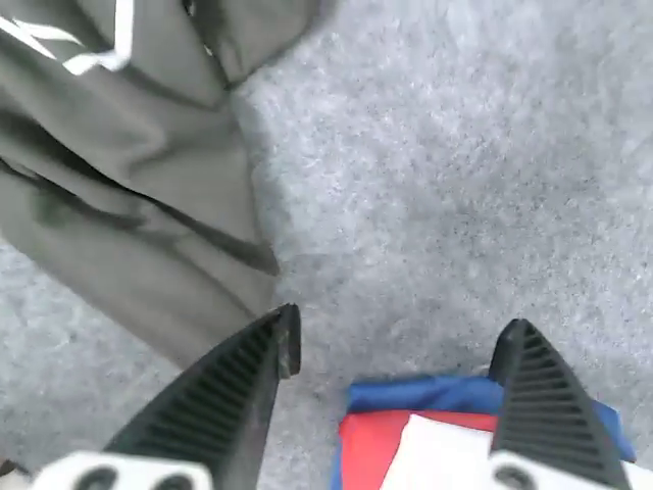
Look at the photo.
(1) Say the depth of the spot at [626, 20]. (in mm) Just the number.
Solution: 210
(2) Tell me the distance between the spot at [187, 126] and the spot at [446, 373]. (in mm) Just the number.
Solution: 187
(3) Which is the closer of the two, the spot at [346, 373] or the spot at [350, 20]?
Solution: spot at [350, 20]
(4) Which is closer to where the photo was taken from, the spot at [187, 126] or the spot at [446, 373]?
Solution: spot at [187, 126]
(5) How far is the spot at [598, 396] from me, looking through this camera (mm)? Just the number.
Solution: 282
(6) What distance is the spot at [275, 464] from the camera at (mm)? Just the number.
Solution: 265
(7) need distance the spot at [626, 20] to the spot at [350, 20]
(in mm) Just the number.
Solution: 128
